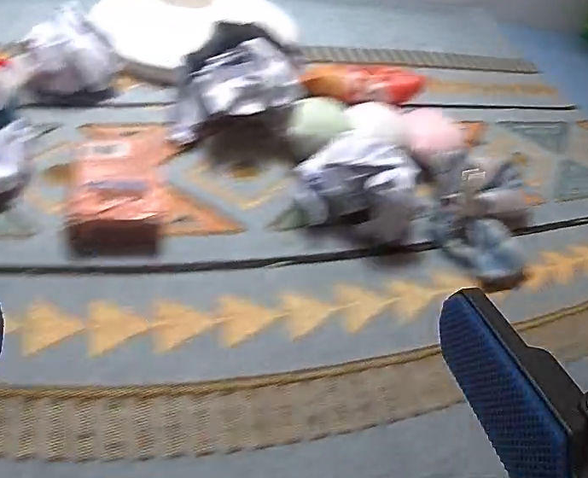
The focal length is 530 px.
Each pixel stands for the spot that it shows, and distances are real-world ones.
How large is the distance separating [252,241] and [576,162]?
0.845 feet

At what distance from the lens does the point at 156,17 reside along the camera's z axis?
34.8 centimetres

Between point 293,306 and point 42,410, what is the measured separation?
11.0 cm

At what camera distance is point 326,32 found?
41.4 cm

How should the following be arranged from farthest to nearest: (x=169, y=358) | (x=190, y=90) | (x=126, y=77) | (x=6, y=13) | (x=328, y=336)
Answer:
(x=6, y=13), (x=126, y=77), (x=190, y=90), (x=328, y=336), (x=169, y=358)

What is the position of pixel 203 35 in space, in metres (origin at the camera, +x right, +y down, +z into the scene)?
(-0.062, -0.141, 0.342)

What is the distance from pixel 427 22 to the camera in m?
0.473

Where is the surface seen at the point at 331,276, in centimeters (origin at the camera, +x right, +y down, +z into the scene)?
(1.7, 1.7, 23.8)

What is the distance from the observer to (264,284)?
228mm

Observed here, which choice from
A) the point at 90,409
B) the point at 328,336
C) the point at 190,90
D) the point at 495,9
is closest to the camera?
the point at 90,409

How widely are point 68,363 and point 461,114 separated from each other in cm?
30.5

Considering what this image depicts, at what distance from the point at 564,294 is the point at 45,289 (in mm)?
253

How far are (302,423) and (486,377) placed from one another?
4.15 inches

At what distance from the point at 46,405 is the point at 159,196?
0.337 feet

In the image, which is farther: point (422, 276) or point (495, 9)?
point (495, 9)

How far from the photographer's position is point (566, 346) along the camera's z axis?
0.231 m

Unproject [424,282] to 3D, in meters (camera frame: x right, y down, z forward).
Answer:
(0.062, 0.022, 0.246)

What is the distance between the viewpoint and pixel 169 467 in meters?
0.165

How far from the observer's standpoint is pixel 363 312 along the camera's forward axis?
0.228 metres

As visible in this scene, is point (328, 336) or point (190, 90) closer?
point (328, 336)

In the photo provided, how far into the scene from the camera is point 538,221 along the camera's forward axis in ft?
0.962

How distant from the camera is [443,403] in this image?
202mm
